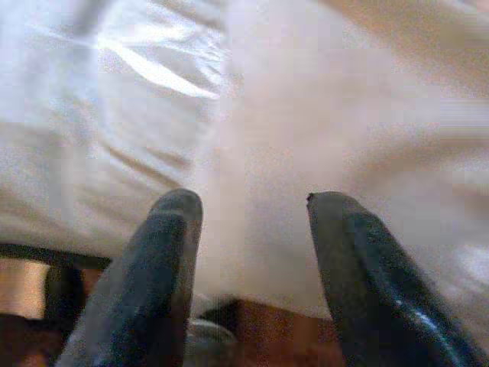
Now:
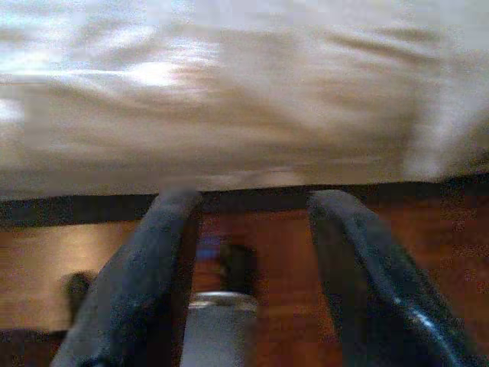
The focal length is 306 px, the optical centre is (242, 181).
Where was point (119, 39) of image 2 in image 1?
out of view
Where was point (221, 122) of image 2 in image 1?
out of view
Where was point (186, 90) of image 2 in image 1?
out of view
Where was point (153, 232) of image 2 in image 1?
on the gripper
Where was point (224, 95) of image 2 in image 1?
out of view
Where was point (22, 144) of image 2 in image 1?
out of view
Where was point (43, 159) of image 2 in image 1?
out of view
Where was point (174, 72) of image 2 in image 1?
out of view
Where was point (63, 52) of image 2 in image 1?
out of view
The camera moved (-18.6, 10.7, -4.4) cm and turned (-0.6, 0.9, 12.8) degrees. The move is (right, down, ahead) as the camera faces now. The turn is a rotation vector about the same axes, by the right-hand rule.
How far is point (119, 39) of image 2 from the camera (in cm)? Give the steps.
Same point in image 1: out of view, so can't triangulate
Estimated depth ≈ 25.9 cm
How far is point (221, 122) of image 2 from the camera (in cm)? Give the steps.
Same point in image 1: out of view, so can't triangulate
Estimated depth ≈ 28.1 cm
